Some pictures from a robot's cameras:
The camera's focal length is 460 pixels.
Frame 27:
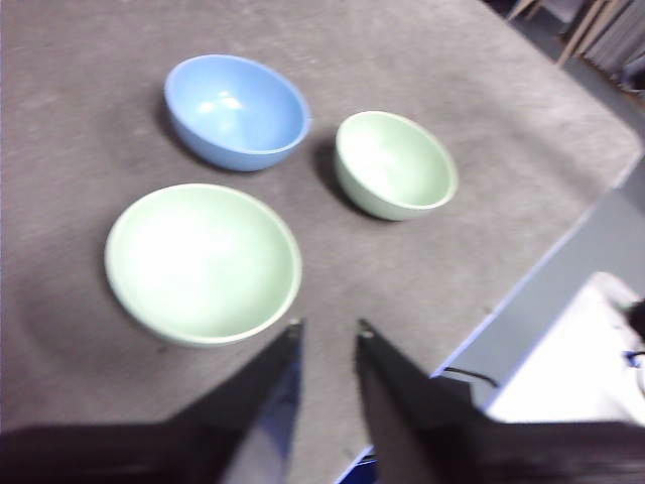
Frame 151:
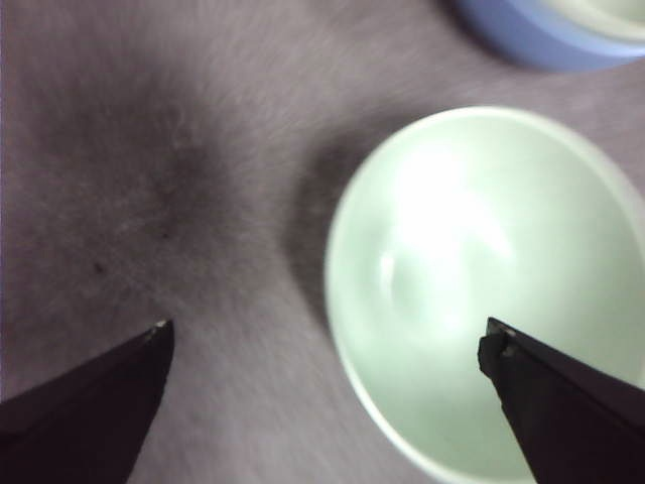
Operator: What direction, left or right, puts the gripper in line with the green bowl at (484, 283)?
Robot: right
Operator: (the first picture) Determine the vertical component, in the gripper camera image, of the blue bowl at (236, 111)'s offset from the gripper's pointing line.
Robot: 3.1 cm up
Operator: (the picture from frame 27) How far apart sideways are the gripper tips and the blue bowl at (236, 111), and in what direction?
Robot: 10.2 cm left
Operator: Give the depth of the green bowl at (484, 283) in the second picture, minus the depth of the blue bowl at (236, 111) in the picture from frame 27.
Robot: -28.7 cm
